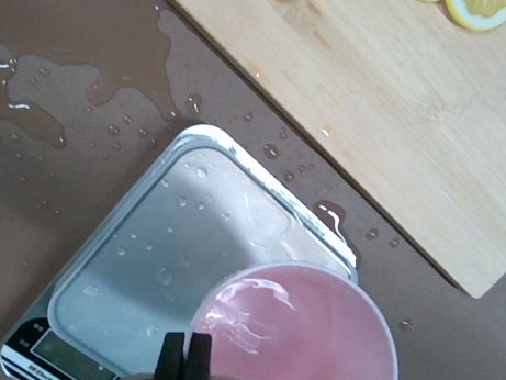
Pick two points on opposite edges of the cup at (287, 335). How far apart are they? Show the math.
Actual size ≈ 8.3 cm
Endpoints: (204, 310), (396, 370)
Size in pixels = sqrt((396 - 204)^2 + (370 - 310)^2) = 201 px
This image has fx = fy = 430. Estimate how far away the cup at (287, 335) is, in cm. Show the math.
Distance = focal length * actual size / size in pixels = 430 * 8.3 / 201 = 17.8 cm
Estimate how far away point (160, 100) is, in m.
0.255
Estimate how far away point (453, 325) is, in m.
0.324
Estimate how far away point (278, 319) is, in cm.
20.2
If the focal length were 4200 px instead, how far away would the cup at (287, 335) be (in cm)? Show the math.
Distance = focal length * actual size / size in pixels = 4200 * 8.3 / 201 = 173.4 cm
